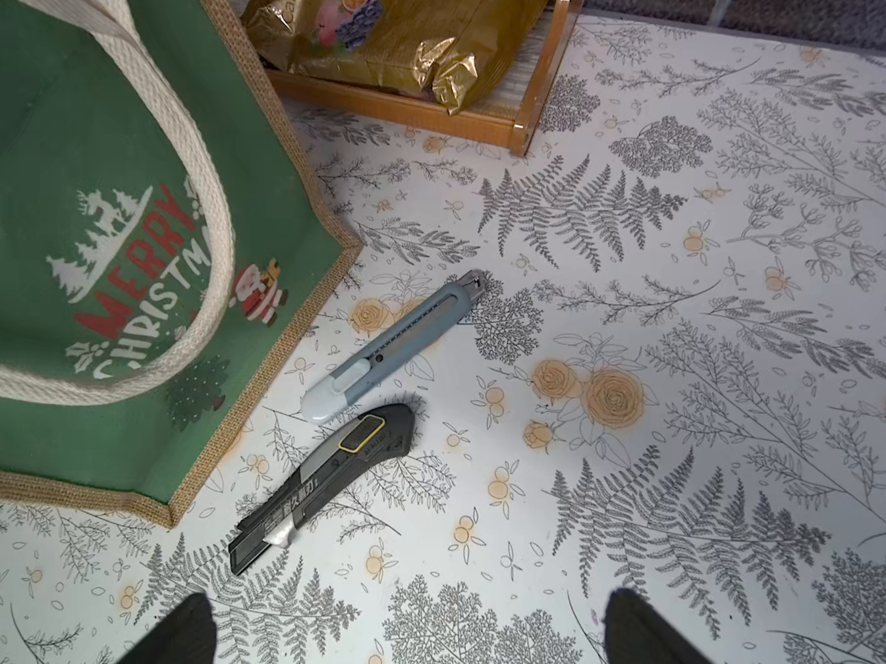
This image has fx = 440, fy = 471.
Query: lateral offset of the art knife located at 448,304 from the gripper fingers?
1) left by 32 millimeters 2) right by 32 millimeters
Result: 2
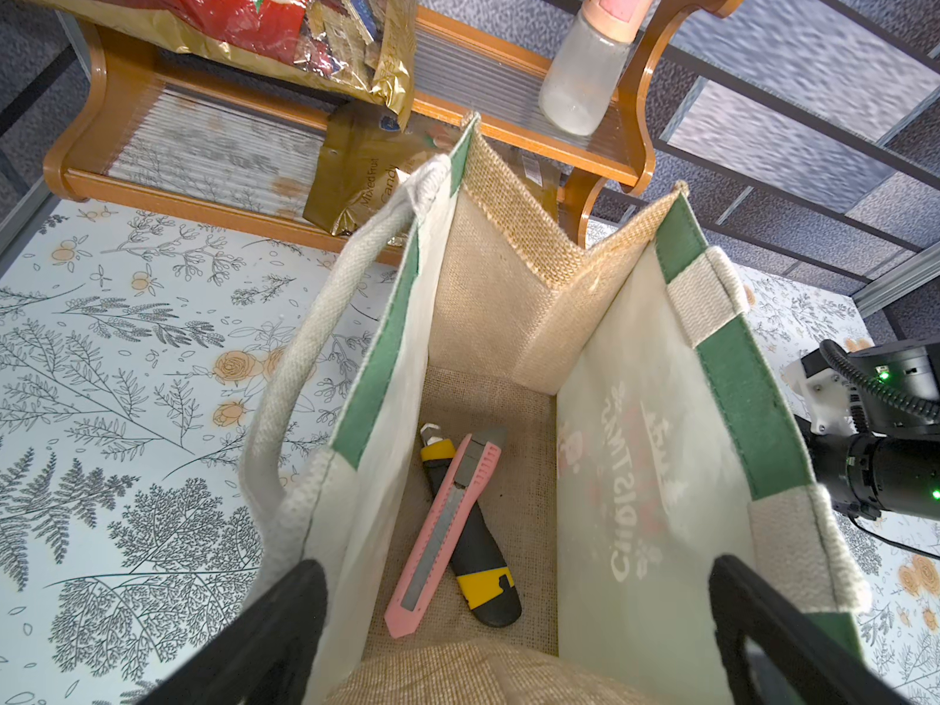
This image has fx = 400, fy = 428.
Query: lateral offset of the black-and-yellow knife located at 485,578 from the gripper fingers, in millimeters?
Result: Left by 20 millimeters
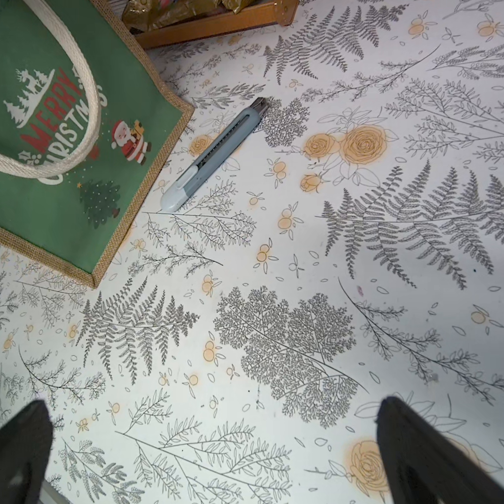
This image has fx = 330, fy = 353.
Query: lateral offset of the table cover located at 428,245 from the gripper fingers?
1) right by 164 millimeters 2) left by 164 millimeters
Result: 1
